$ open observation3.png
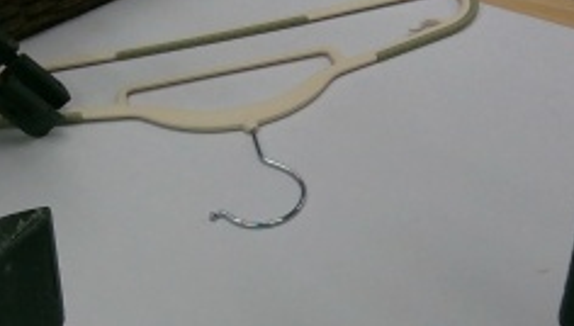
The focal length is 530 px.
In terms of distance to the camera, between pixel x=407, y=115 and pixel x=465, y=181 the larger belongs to pixel x=407, y=115.
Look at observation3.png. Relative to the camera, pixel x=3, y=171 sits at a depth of 30.0 centimetres.
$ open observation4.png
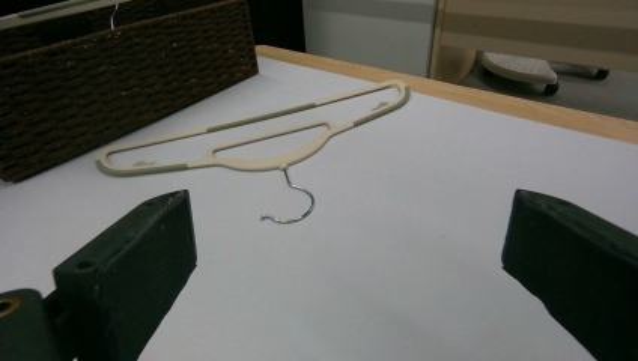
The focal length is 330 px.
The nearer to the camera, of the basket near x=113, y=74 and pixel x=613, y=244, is pixel x=613, y=244.
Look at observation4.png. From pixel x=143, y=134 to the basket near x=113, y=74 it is 8.0 centimetres.
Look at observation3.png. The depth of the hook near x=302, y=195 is 27.6 centimetres.
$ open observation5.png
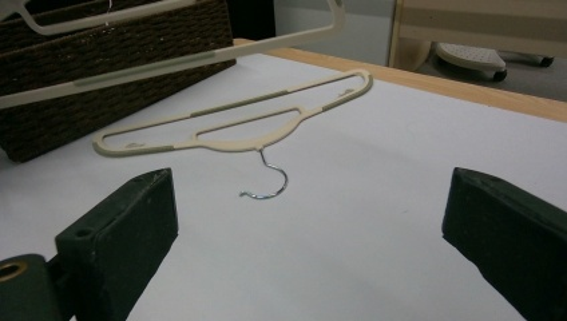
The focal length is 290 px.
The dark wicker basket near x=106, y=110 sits 41.5 centimetres from the camera.
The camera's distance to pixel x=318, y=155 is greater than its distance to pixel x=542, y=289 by 26.1 centimetres.
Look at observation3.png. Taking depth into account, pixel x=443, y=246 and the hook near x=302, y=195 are 7.4 centimetres apart.
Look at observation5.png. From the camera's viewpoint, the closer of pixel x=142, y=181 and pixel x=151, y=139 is pixel x=142, y=181.
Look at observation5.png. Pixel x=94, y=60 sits 38.3 centimetres from the camera.
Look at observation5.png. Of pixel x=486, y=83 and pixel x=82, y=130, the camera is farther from pixel x=486, y=83.
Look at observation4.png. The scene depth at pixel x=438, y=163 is 33.4 centimetres.
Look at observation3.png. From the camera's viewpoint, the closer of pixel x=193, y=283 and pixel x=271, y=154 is pixel x=193, y=283.
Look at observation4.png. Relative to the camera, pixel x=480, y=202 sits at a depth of 28.7 centimetres.
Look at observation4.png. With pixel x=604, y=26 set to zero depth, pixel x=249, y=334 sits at -86.6 centimetres.
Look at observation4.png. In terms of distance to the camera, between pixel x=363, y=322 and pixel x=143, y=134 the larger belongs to pixel x=143, y=134.
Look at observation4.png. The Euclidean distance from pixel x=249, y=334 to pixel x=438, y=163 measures 23.9 centimetres.
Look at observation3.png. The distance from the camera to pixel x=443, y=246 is 24.7 centimetres.
